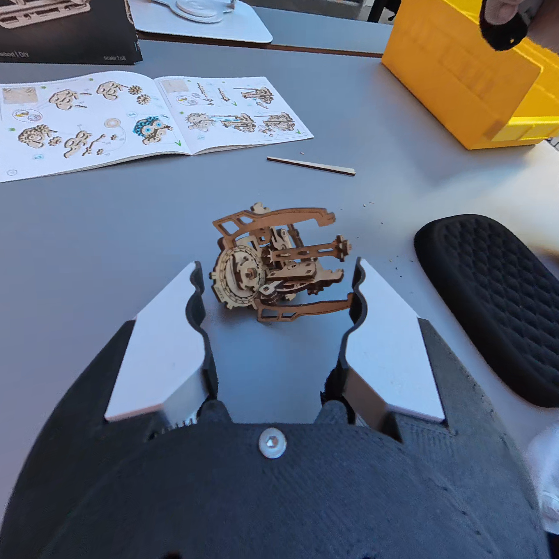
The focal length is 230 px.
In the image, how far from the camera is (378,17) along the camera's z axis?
1824mm

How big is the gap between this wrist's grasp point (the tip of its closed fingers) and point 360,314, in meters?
0.07

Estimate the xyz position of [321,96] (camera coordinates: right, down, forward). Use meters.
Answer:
(0.063, -0.274, 0.350)

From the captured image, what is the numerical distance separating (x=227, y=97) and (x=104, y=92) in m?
0.14

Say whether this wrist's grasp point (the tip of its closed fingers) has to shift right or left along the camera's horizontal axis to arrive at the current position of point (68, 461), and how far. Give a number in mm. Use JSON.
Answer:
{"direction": "left", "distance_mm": 45}

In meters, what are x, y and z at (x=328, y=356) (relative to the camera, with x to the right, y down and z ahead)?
(0.036, 0.057, 0.173)

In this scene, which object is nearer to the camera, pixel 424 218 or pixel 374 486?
pixel 374 486

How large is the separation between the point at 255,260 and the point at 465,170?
0.36 m

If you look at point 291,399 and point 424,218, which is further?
point 424,218

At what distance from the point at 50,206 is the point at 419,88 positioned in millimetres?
543

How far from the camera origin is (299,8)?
2.88 metres

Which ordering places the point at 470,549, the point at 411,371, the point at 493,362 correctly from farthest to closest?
the point at 493,362 > the point at 411,371 > the point at 470,549

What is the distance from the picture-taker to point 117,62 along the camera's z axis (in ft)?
0.94

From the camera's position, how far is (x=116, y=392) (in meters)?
0.06

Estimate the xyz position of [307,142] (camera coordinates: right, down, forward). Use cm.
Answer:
(3.4, -17.0, 29.0)

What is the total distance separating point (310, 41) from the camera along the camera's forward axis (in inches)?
17.17

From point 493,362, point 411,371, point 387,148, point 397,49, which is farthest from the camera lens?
point 397,49

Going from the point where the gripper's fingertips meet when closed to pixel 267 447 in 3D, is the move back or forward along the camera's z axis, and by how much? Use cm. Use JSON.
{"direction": "back", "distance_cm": 10.0}

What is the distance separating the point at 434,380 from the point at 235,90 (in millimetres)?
384

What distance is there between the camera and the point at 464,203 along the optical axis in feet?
0.97

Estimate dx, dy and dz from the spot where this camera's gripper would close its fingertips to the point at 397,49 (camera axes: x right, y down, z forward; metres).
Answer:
(0.211, -0.393, 0.263)

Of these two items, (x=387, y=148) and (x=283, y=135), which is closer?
(x=283, y=135)

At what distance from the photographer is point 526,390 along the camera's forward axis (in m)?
0.18

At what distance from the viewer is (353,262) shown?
218mm

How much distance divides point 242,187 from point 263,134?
0.312ft

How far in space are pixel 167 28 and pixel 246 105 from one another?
0.20 metres

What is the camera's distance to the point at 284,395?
0.508ft
